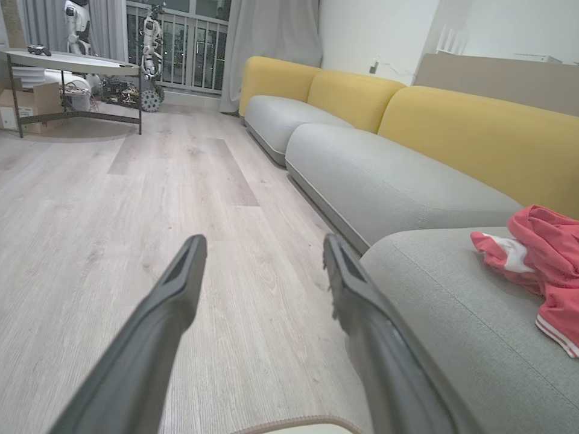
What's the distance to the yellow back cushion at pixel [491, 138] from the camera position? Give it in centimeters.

Depth: 128.1 cm.

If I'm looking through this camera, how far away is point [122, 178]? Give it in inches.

Close to 54.8 in.

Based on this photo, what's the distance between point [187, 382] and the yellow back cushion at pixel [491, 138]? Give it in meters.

Approximately 1.442 m.

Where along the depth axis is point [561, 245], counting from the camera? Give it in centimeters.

Around 47.7 cm.

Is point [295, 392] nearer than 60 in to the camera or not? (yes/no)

Yes

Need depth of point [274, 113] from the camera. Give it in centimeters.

That's 207.4 cm.

